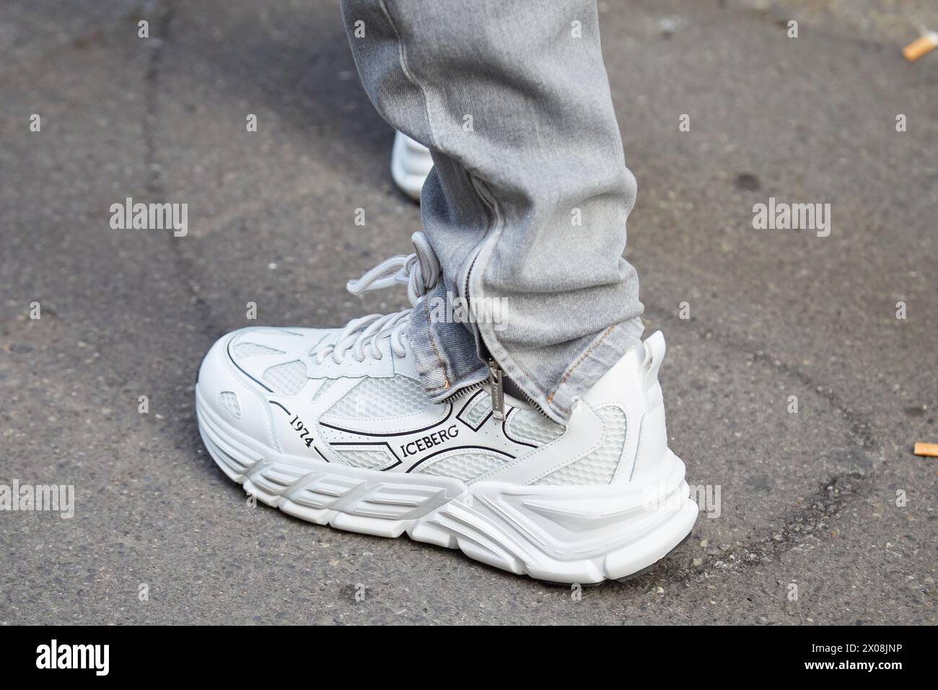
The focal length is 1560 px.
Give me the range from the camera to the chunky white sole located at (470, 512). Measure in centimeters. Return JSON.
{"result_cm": 92.1}

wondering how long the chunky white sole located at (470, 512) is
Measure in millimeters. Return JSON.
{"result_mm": 280}

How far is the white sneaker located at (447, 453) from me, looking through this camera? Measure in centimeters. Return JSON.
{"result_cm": 91.2}

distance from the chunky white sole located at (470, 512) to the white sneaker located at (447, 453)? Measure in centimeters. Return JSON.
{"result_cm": 3.8}

